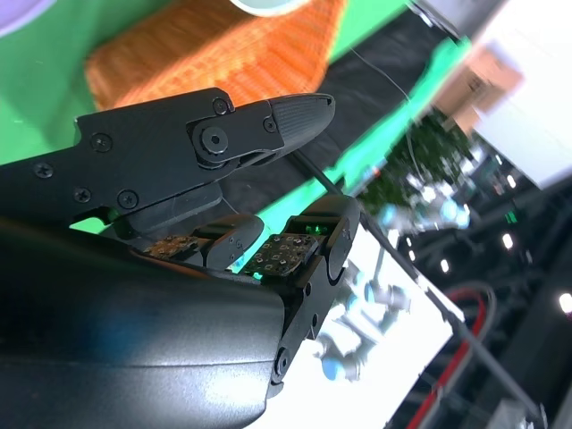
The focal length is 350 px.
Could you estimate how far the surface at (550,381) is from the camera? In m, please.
3.3 m

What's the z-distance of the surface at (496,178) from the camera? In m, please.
6.0 m

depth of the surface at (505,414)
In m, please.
3.1 m

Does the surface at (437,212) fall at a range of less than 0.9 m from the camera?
No

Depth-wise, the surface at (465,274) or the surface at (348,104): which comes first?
The surface at (348,104)

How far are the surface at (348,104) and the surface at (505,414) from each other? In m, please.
3.4 m

